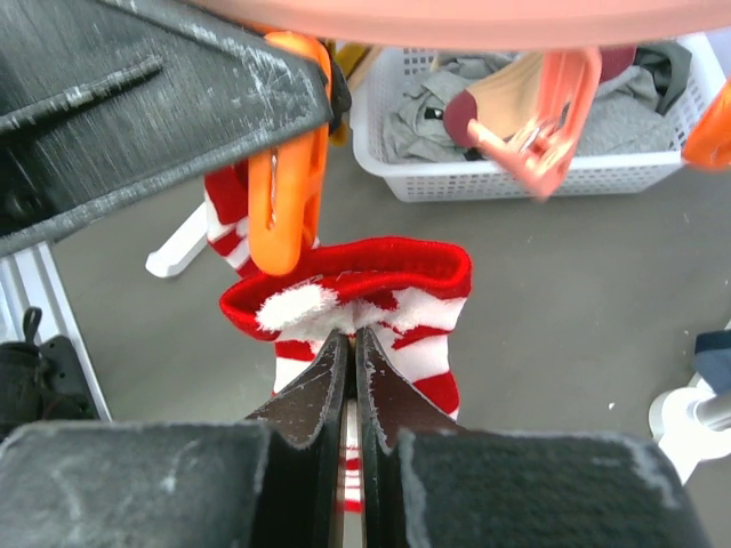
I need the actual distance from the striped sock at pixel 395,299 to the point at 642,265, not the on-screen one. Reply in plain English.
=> The actual distance between the striped sock at pixel 395,299 and the point at 642,265 is close to 16.6 inches.
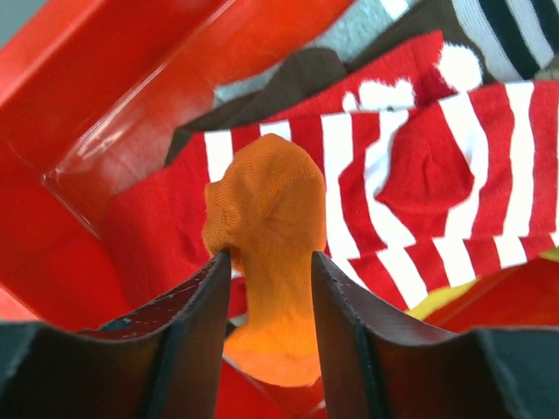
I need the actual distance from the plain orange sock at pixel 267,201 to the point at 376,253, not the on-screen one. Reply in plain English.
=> The actual distance between the plain orange sock at pixel 267,201 and the point at 376,253 is close to 3.0 inches.
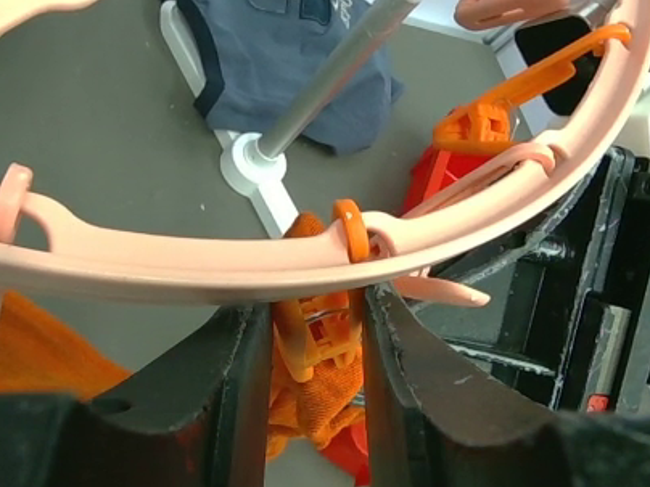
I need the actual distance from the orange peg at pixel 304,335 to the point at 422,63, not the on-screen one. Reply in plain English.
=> The actual distance between the orange peg at pixel 304,335 and the point at 422,63 is close to 31.2 inches.
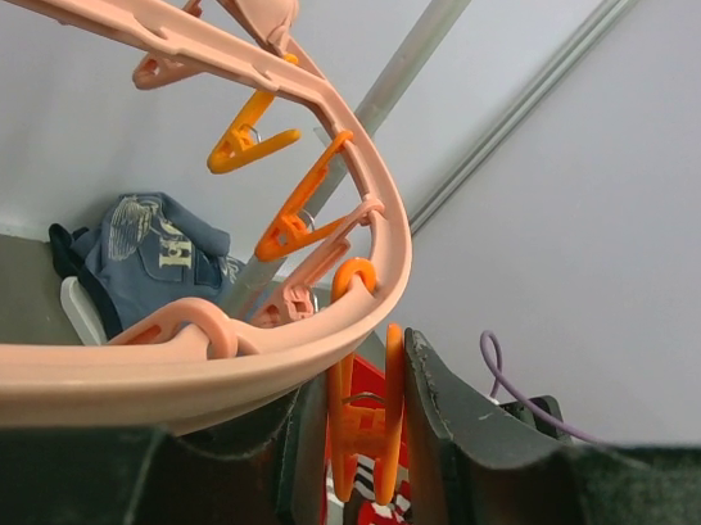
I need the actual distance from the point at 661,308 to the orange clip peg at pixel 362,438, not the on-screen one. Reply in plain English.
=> The actual distance between the point at 661,308 and the orange clip peg at pixel 362,438 is close to 29.8 inches.
